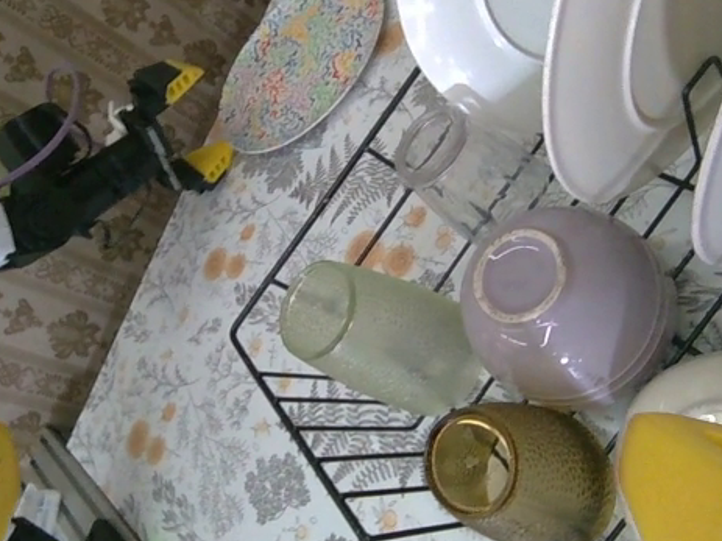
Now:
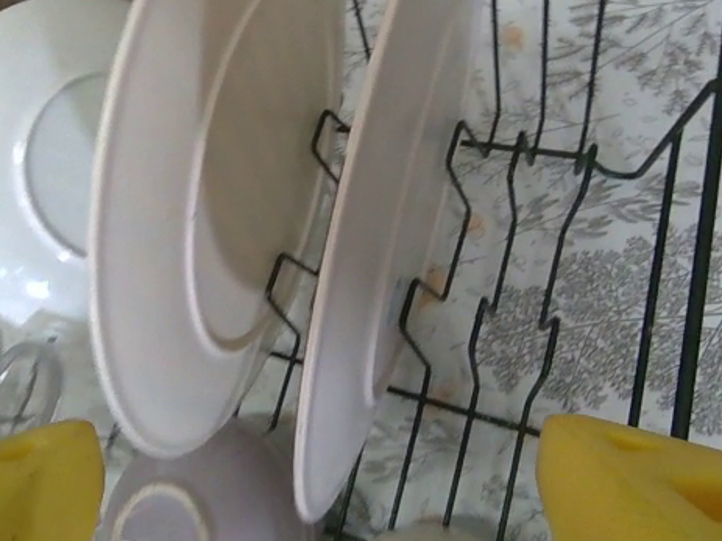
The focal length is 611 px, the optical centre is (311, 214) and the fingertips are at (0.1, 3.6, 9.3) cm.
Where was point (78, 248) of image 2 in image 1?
[510, 38]
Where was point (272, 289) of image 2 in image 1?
[691, 89]
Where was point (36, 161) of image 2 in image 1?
out of view
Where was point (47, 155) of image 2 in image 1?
out of view
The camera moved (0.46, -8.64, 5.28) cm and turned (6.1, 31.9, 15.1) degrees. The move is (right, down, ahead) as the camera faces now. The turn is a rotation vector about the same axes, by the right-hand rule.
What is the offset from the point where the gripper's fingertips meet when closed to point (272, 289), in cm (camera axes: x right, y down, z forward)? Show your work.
In image 1: (691, 89)
Lens distortion: small
Corrected for the turn = (691, 89) rotated by (-6.1, -31.9, -15.1) degrees = (282, 131)
Shift in y = 131 - 289 = -158 px
Pixels from centre = 131 - 214 = -83 px
Depth = (focal length * move down - pixels from centre * move ahead) / shift = (611 * (-8.64) - (-83) * 5.28) / (-158) = (-5279.04 - (-438.24)) / (-158) = -4840.8 / (-158) = 30.6 cm
Right of the camera = (x - centre x) * depth / focal length = (272 - 311) * 30.6 / 611 = -2.0 cm
Down from the camera = (y - centre y) * depth / focal length = (289 - 214) * 30.6 / 611 = 3.8 cm
Offset = (right, down, depth) - fingertips = (-2.0, 3.8, 30.6) - (0.1, 3.6, 9.3) = (-2.1, 0.2, 21.3) cm
Between the fingers? no
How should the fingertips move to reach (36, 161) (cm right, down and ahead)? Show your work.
In image 1: out of view, so can't triangulate
Depth by eye ~ 30.9 cm
Right of the camera = (x - centre x) * depth / focal length = (36 - 311) * 30.9 / 611 = -13.9 cm
Down from the camera = (y - centre y) * depth / focal length = (161 - 214) * 30.9 / 611 = -2.7 cm
Offset = (right, down, depth) - fingertips = (-13.9, -2.7, 30.9) - (0.1, 3.6, 9.3) = (-14.0, -6.3, 21.6) cm
Between the fingers? no
